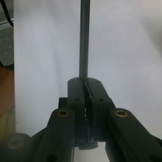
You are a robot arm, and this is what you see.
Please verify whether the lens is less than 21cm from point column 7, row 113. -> no
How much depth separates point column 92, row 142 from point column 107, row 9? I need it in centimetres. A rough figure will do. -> roughly 21cm
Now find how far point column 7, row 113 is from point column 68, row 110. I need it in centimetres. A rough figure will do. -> roughly 27cm
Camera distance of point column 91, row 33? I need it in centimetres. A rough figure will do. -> roughly 28cm
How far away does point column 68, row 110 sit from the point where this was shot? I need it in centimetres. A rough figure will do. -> roughly 7cm
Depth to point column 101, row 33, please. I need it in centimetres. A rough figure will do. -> roughly 27cm
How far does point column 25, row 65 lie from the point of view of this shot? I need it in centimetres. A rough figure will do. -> roughly 26cm
